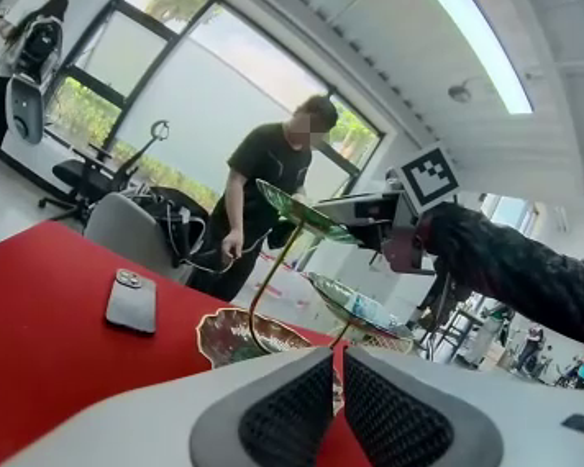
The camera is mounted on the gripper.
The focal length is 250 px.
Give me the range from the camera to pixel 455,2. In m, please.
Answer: Roughly 0.86 m
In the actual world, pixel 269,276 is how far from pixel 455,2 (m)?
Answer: Roughly 1.71 m
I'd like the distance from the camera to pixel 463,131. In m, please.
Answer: Roughly 2.34 m
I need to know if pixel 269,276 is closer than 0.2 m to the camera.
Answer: No
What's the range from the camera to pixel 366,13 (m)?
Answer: Roughly 1.71 m
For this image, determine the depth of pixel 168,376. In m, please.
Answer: Roughly 0.29 m
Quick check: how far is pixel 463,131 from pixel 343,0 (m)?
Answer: Roughly 1.96 m
